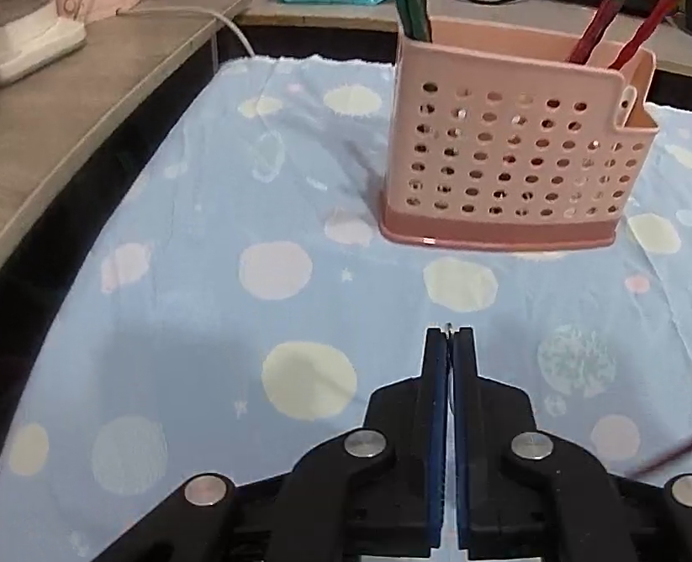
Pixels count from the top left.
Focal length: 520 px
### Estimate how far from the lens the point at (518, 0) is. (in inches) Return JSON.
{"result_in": 29.0}

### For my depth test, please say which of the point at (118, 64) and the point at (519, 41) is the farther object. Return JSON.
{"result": "point at (118, 64)"}

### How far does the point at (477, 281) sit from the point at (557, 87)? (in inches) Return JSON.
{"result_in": 5.4}

